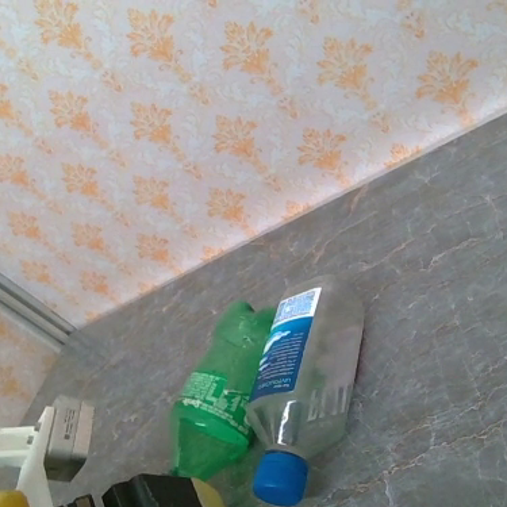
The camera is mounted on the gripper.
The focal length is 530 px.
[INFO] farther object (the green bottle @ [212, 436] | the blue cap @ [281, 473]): green bottle
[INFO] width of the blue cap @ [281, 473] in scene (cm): 3.0
